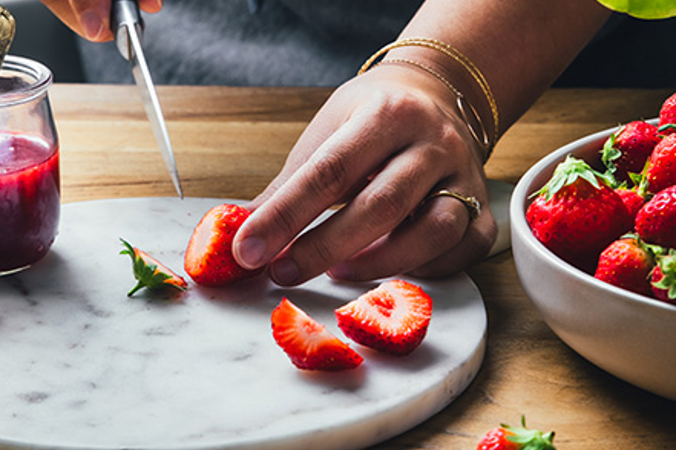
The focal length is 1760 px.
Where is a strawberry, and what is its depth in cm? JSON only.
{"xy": [577, 215], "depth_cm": 70.3}
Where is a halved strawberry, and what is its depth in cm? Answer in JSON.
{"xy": [388, 317], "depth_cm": 73.1}
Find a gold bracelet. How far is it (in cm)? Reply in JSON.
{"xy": [454, 57], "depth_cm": 86.0}
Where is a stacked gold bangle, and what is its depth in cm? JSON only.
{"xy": [459, 95], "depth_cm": 84.9}
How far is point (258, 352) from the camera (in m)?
0.73
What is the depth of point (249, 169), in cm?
92.0
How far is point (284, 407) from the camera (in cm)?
69.0
